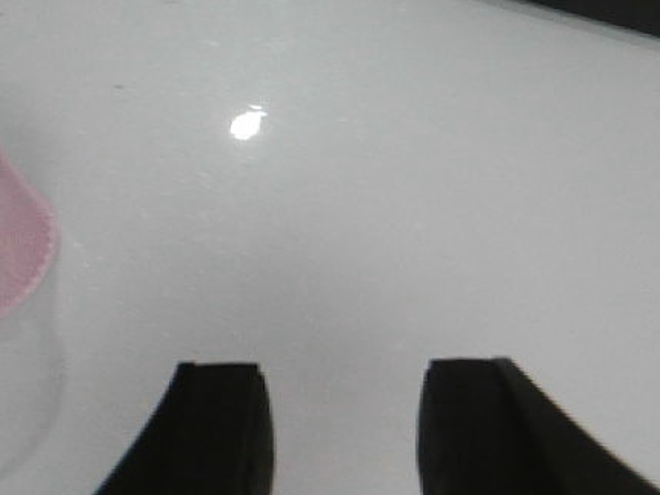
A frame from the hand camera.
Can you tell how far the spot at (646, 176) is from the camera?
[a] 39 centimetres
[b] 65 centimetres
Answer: [a] 39 centimetres
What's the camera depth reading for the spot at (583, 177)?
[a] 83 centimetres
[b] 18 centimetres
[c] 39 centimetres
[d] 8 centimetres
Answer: [c] 39 centimetres
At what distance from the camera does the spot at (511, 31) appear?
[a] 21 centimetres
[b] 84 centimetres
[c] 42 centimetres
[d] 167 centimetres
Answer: [c] 42 centimetres
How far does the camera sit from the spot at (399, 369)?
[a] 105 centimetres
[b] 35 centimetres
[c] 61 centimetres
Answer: [b] 35 centimetres
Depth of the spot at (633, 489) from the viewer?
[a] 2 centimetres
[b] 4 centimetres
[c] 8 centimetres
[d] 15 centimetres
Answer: [c] 8 centimetres
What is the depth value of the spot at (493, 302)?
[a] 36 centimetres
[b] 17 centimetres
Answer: [a] 36 centimetres
